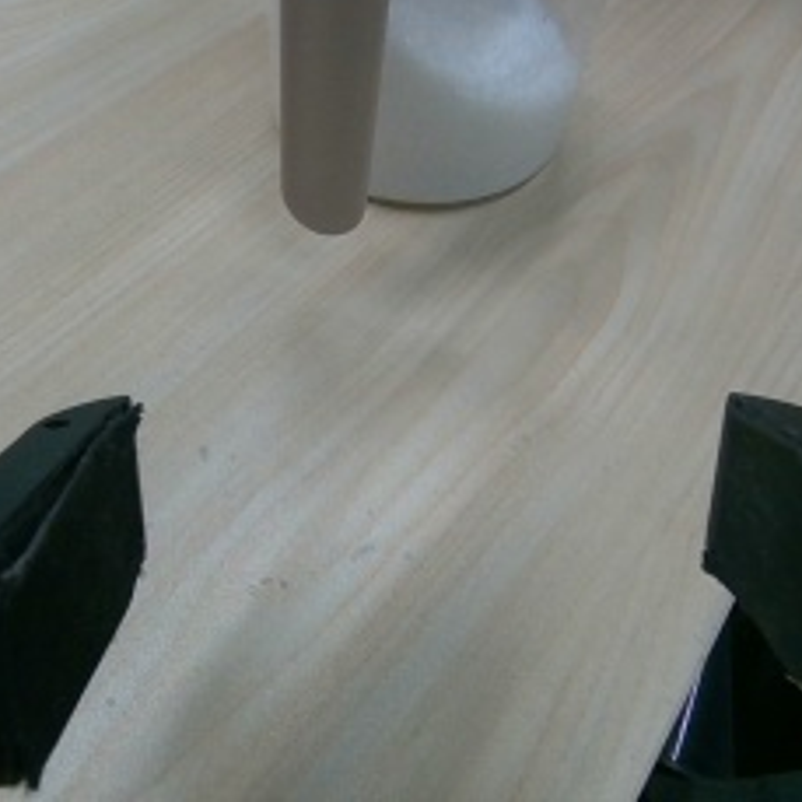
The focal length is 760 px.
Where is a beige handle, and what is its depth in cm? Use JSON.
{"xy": [313, 131], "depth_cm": 13.5}
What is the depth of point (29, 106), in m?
0.205
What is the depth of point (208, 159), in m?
0.197
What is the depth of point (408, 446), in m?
0.153
